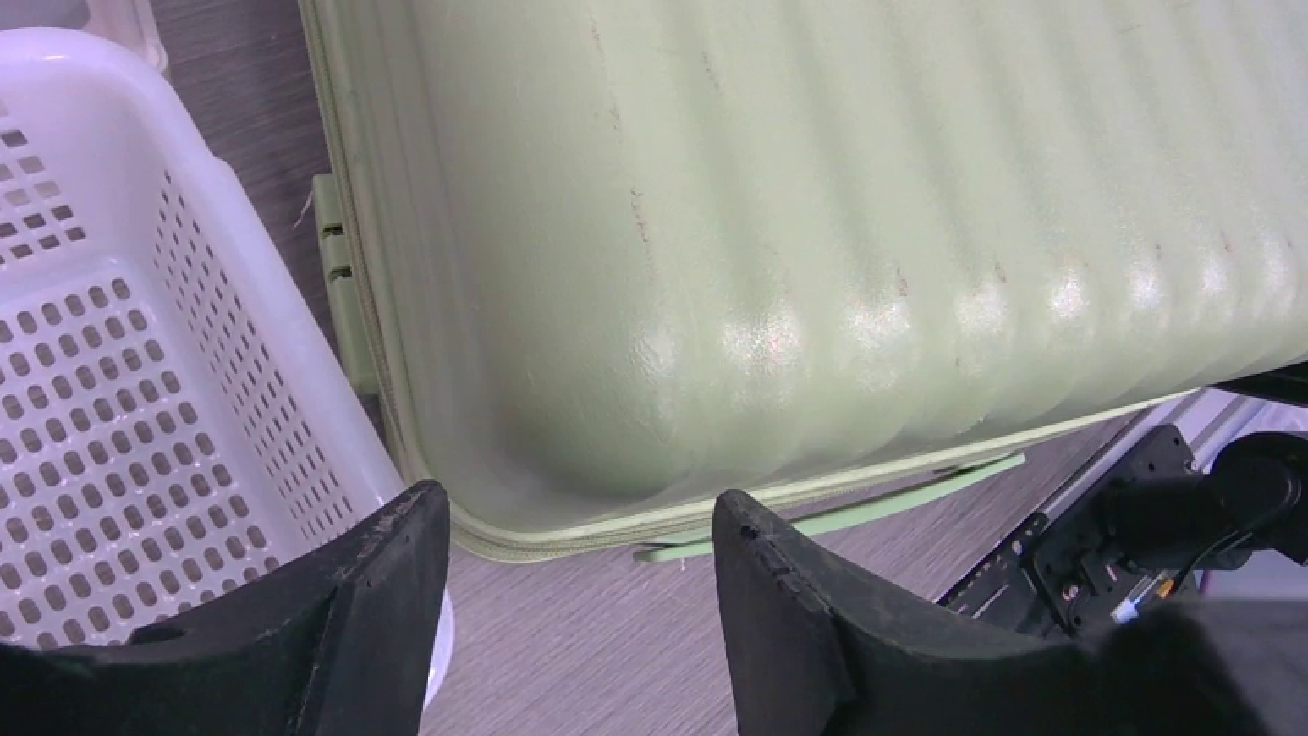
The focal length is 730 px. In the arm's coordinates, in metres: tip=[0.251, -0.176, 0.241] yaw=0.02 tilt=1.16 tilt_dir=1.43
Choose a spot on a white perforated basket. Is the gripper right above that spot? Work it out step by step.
White perforated basket: pixel (129, 452)
Going straight down, the gripper lands at: (558, 506)
Offset right in the image: about -0.131 m
Offset up in the image: about 0.043 m
Image right, in the arm's axes = (cos(yaw), sin(yaw)) = (cos(0.02), sin(0.02)) = (1.000, 0.020)
Image up, in the arm's axes = (-sin(yaw), cos(yaw)) = (-0.020, 1.000)
Move = offset right * image right + offset up * image up = -0.131 * (1.000, 0.020) + 0.043 * (-0.020, 1.000) = (-0.132, 0.040) m
Goal = tip + move = (0.251, -0.176) + (-0.132, 0.040) = (0.119, -0.136) m
Length of the move = sqrt((-0.132)^2 + 0.040^2) = 0.138 m
Lined up (within 0.02 m)? 0.138 >= 0.02, so no
